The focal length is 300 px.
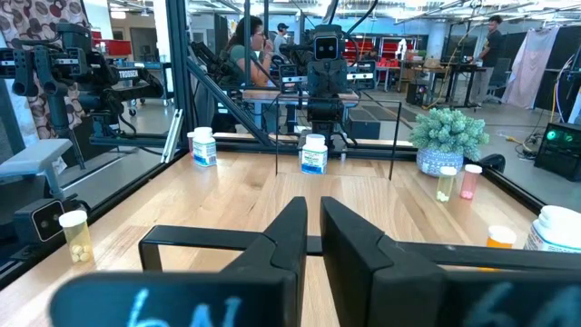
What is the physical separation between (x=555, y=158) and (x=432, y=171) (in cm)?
353.3

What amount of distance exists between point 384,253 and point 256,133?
73.3 cm

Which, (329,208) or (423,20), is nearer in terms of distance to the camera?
(329,208)

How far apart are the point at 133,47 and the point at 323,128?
12.573 feet

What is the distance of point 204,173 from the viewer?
64.4cm

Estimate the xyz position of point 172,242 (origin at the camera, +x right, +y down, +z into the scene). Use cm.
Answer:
(-4.4, 3.1, 11.1)

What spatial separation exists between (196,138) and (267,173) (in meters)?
0.18

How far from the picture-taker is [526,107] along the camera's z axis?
4.00 metres

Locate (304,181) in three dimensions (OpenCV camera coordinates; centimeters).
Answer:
(2.8, 3.3, 50.1)

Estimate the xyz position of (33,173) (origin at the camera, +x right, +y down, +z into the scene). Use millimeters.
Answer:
(-737, 33, 838)

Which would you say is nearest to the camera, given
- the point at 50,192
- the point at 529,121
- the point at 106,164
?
the point at 50,192

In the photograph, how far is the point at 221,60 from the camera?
223.0 centimetres

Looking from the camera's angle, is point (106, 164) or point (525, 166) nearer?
point (106, 164)

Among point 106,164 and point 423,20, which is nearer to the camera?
point 106,164

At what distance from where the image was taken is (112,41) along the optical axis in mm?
3458

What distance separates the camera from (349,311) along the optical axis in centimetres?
7.9

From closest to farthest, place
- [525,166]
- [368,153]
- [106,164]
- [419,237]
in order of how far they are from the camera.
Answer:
1. [419,237]
2. [368,153]
3. [106,164]
4. [525,166]

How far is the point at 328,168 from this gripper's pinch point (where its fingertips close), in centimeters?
58.7

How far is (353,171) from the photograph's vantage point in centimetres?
67.5

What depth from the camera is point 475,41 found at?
402.2 cm

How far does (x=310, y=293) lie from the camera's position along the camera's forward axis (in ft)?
0.87

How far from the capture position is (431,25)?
403.4cm

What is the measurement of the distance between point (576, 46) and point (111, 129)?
4987 millimetres

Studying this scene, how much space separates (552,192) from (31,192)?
3656 millimetres

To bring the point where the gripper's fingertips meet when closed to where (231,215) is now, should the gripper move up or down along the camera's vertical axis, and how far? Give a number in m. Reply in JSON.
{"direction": "down", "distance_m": 0.069}

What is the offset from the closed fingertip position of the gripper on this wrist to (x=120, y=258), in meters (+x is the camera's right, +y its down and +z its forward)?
(-0.224, 0.104, 0.260)

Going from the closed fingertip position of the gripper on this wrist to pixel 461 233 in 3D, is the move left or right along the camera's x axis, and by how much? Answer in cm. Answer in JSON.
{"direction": "right", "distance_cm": 25.1}
